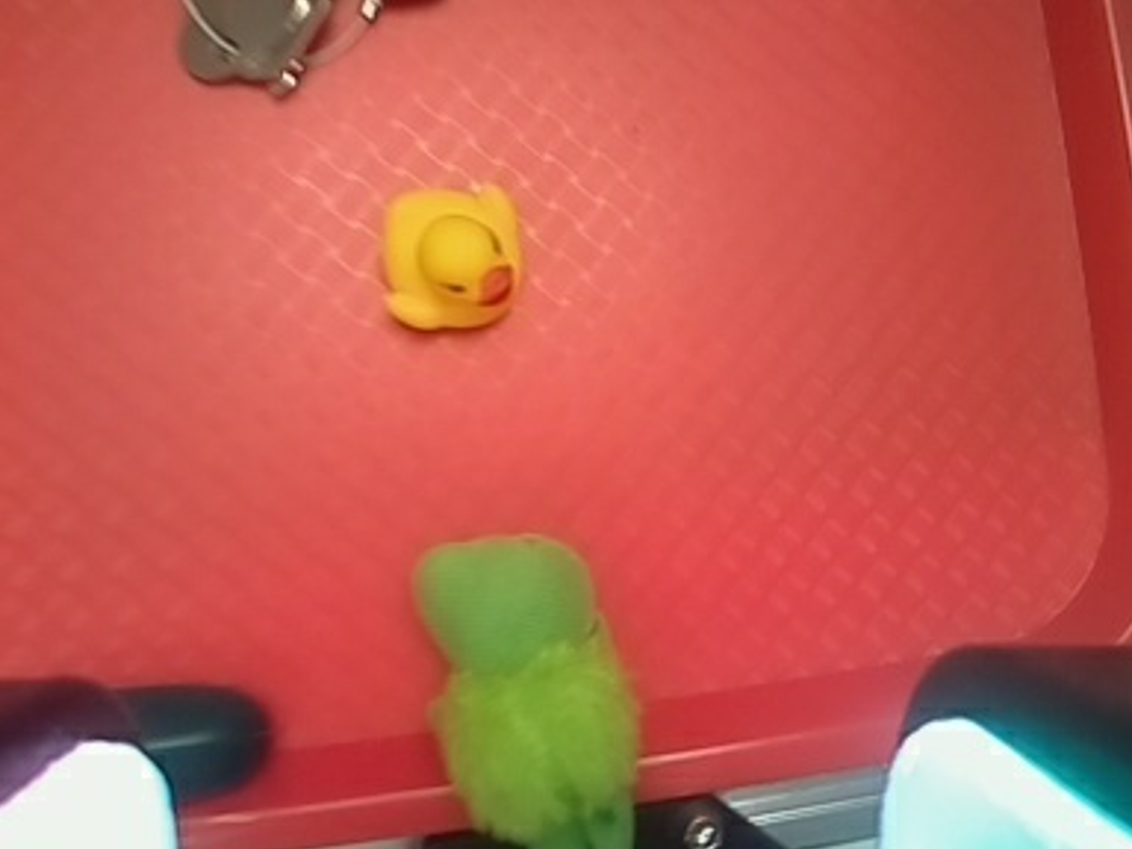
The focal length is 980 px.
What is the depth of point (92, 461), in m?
0.222
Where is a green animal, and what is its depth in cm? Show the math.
Position in the image: (529, 703)
Edge pixels: (441, 737), (630, 690)
Apparent span = √((630 - 441)² + (737 - 690)²) = 195 px
Actual span ≈ 4.0 cm
Distance from the camera = focal length × actual span / apparent span = 980 × 4.0 / 195 = 20.1 cm
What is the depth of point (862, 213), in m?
0.236
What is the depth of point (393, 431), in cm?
22.7
